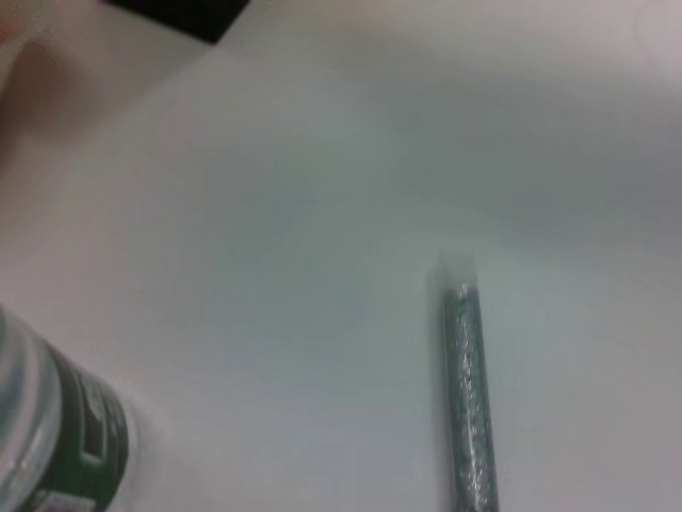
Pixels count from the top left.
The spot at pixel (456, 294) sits 263 mm from the camera.
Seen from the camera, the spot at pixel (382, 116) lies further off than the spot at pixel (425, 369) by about 54 mm.
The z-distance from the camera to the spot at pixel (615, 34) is 321 mm.
